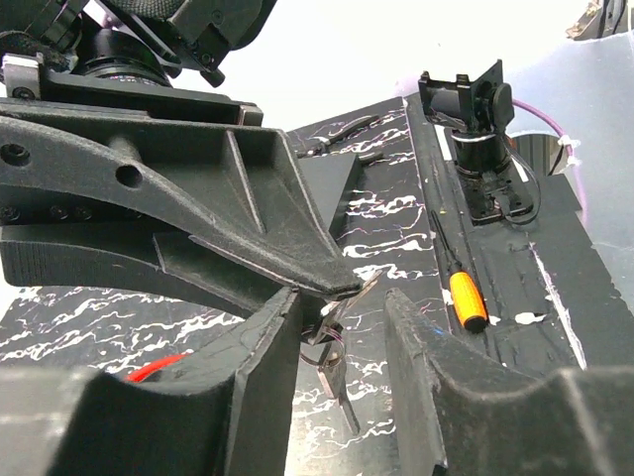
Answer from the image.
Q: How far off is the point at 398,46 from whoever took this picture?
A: 28.2 inches
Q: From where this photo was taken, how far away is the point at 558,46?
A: 26.0 inches
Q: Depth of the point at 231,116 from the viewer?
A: 7.5 inches
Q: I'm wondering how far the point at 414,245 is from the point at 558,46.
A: 17.7 inches
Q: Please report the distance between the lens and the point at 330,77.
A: 29.7 inches
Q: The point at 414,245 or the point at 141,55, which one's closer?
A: the point at 141,55
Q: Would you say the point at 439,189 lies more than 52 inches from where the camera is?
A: no
